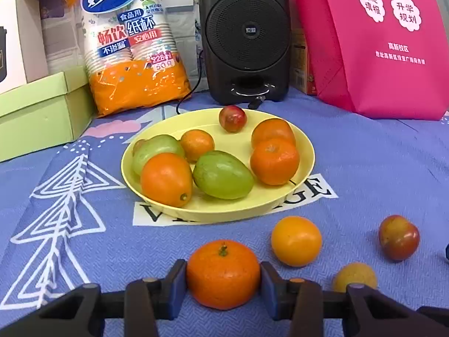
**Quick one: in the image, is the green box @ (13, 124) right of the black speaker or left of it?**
left

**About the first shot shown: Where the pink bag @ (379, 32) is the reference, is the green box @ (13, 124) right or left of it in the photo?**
left

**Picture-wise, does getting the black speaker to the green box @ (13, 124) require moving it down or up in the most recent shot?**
down

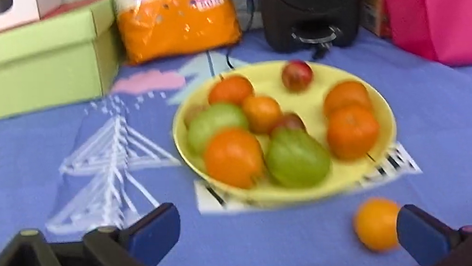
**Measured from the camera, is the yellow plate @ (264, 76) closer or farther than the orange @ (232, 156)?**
farther

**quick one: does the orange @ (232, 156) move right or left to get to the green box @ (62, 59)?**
left

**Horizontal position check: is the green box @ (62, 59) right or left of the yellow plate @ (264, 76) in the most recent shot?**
left

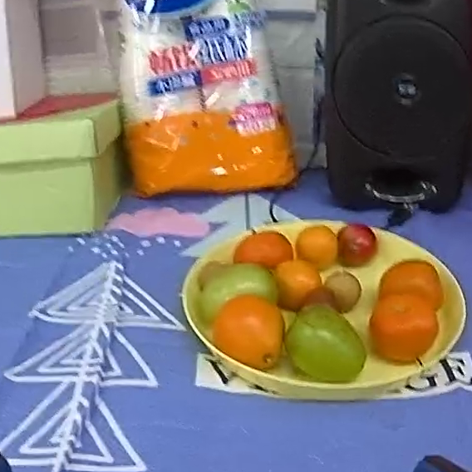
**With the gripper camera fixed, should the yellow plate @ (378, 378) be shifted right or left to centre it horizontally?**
left

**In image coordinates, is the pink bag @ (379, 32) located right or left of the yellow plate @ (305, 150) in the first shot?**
right

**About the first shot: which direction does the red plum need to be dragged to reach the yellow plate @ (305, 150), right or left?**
left

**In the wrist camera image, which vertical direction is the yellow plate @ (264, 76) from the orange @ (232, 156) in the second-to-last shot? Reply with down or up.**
up

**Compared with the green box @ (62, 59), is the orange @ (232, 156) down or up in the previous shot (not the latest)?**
down

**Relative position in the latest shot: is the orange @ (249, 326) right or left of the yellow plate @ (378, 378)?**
left

